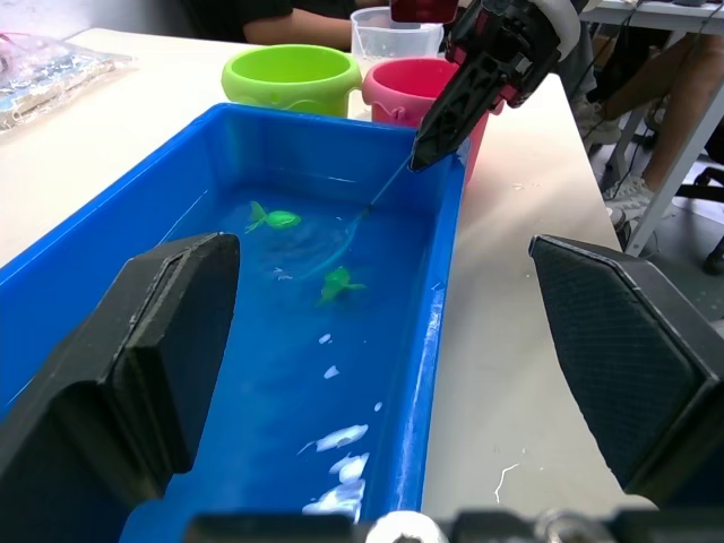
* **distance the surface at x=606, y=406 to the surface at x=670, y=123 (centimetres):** 147
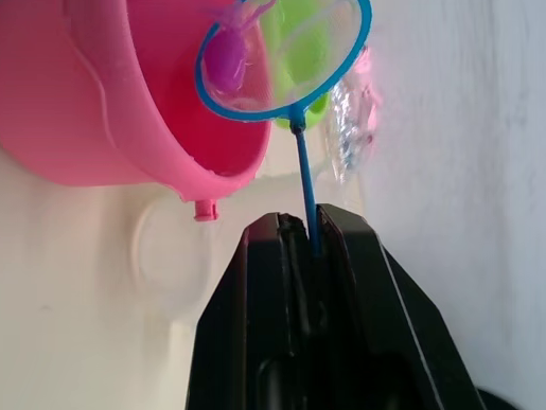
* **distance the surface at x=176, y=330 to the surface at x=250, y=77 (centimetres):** 18
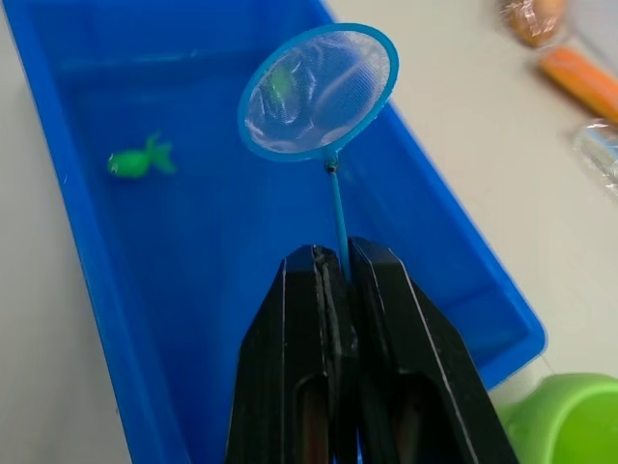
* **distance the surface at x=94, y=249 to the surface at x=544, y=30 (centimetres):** 58
